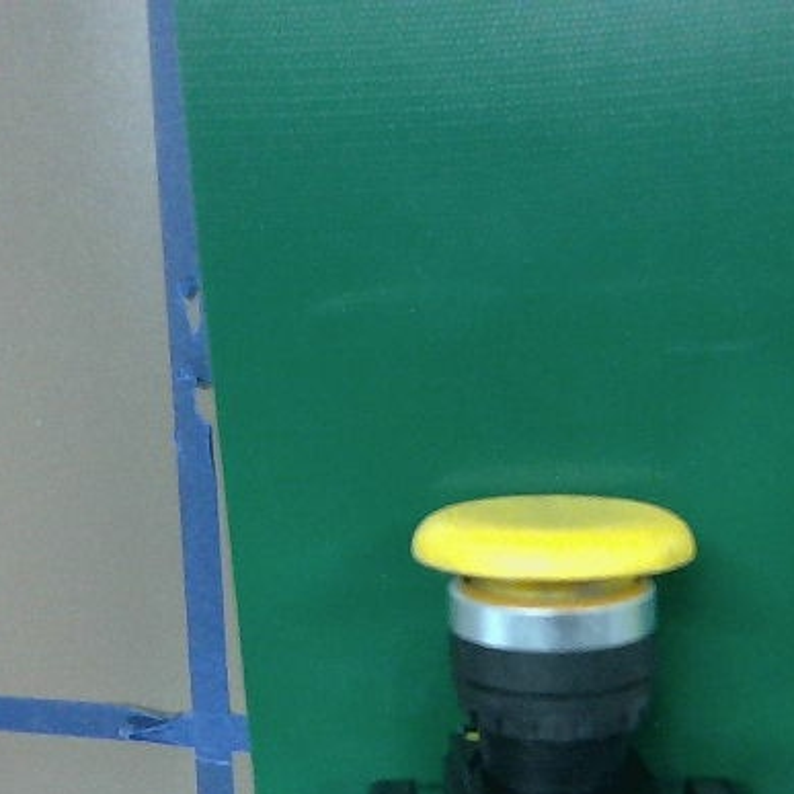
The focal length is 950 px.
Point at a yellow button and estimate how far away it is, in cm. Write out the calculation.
Pixel: (507, 538)
Edge pixels: (413, 538), (692, 538)
Span in pixels = 692 - 413 = 279 px
Physical span ≈ 4.1 cm
Distance = focal length × physical span / span in pixels = 950 × 4.1 / 279 = 14.0 cm
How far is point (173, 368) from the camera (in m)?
0.23
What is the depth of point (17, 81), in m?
0.22
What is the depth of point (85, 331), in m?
0.23
